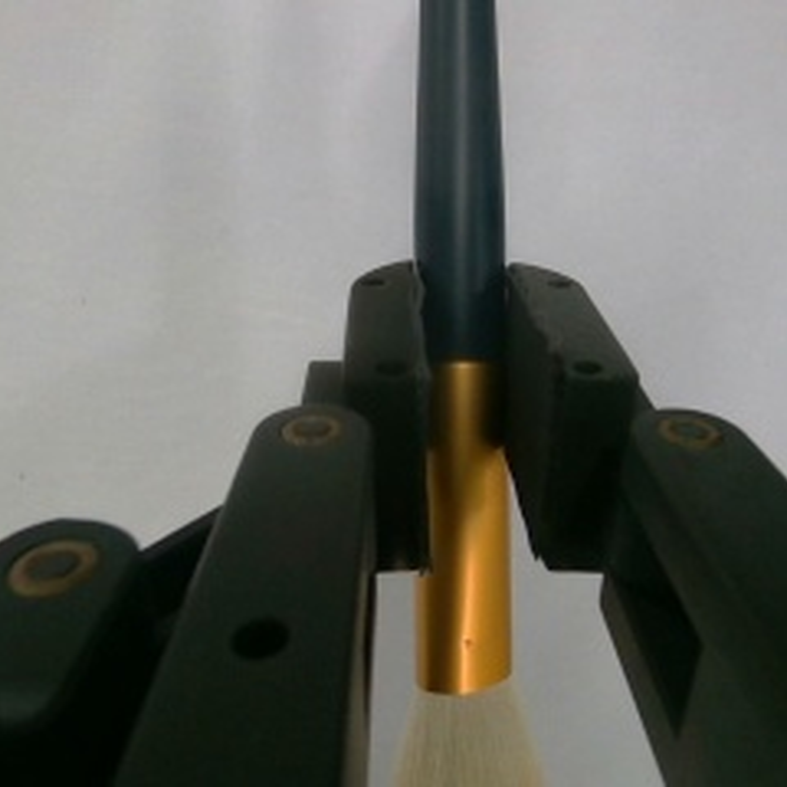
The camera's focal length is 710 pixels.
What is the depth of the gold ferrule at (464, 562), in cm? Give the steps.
Real size: about 4.8 cm
Endpoints: (464, 365), (464, 693)
Size in pixels = 693 - 365 = 328 px
Depth = focal length * real size / size in pixels = 710 * 4.8 / 328 = 10.4 cm
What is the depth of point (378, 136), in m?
0.158
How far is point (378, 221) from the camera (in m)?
0.158
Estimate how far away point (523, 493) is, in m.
0.096
